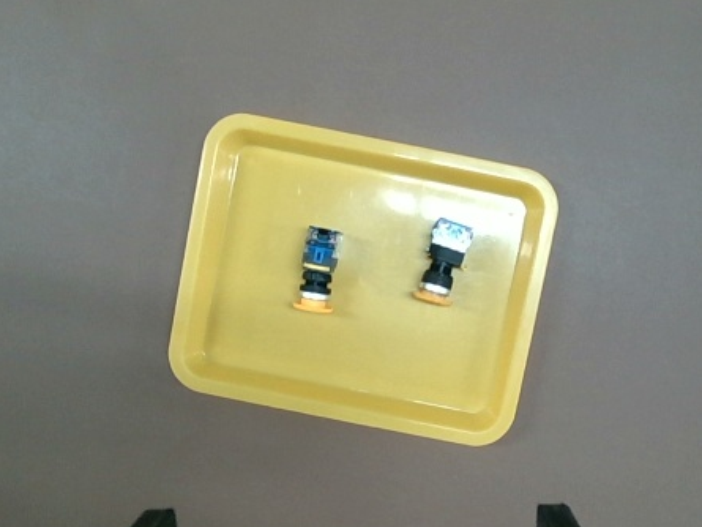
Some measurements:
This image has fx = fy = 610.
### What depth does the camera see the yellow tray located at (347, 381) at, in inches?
Roughly 23.5 inches from the viewpoint.

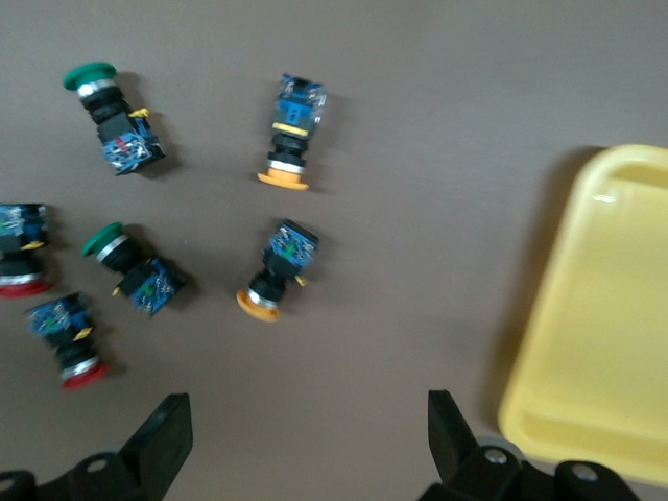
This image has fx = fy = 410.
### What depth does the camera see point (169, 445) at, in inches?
Roughly 5.1 inches from the viewpoint.

